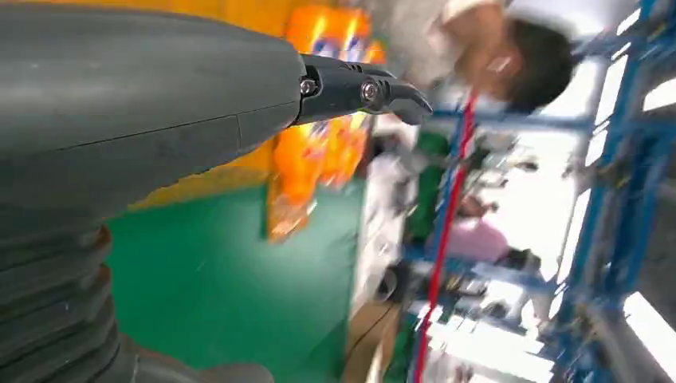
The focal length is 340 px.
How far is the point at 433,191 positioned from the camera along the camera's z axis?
2190mm

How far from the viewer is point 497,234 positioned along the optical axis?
7.670ft

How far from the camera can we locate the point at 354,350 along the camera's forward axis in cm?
97.8
